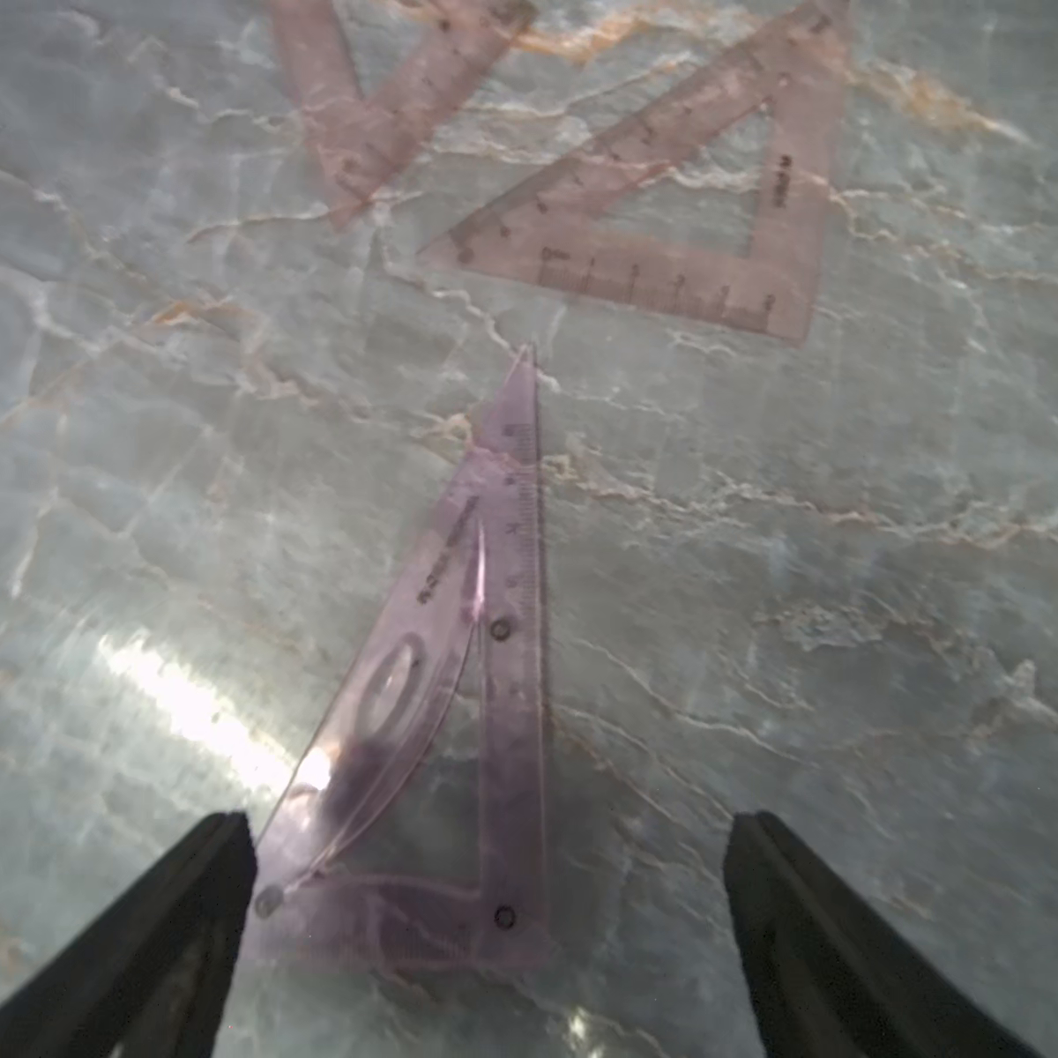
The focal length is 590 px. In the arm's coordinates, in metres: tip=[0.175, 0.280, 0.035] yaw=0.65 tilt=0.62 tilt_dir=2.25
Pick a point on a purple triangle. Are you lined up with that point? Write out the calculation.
Purple triangle: pixel (513, 587)
Where the gripper would land if lowered vertically: (487, 807)
Offset right in the picture ≈ 0.005 m
Offset up in the picture ≈ 0.041 m
Picture right, in the arm's axes = (cos(yaw), sin(yaw)) = (cos(0.65), sin(0.65)) = (0.796, 0.605)
Picture up, in the arm's axes = (-sin(yaw), cos(yaw)) = (-0.605, 0.796)
Move = offset right * picture right + offset up * picture up = 0.005 * (0.796, 0.605) + 0.041 * (-0.605, 0.796) = (-0.021, 0.036) m
New position = tip + move = (0.175, 0.280) + (-0.021, 0.036) = (0.154, 0.316) m
Distance to move = sqrt((-0.021)^2 + 0.036^2) = 0.042 m
Lined up (within 0.02 m)? 0.042 >= 0.02, so no
